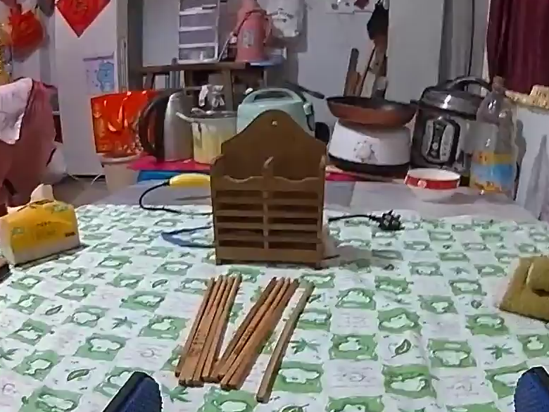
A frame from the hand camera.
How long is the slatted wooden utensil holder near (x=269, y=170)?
20.2 centimetres

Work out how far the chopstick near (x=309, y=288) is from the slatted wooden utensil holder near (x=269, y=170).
15.5 centimetres

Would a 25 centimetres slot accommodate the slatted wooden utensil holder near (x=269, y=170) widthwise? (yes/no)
Yes

